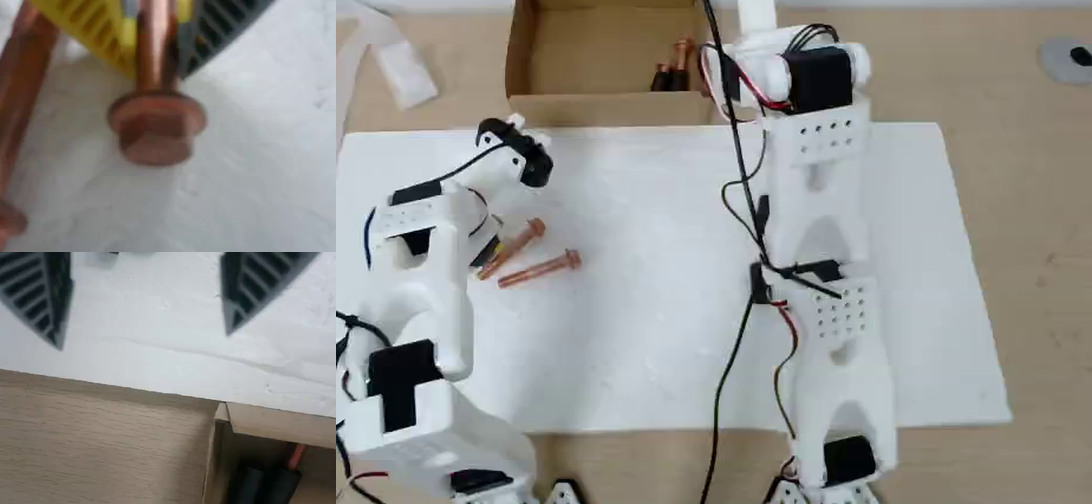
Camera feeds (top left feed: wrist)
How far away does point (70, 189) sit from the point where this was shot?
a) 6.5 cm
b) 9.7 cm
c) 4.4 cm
b
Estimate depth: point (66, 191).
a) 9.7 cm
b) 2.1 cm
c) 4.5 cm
a
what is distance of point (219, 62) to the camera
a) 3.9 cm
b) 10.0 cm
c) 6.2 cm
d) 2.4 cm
b
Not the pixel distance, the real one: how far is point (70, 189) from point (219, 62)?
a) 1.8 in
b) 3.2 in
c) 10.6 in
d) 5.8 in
b
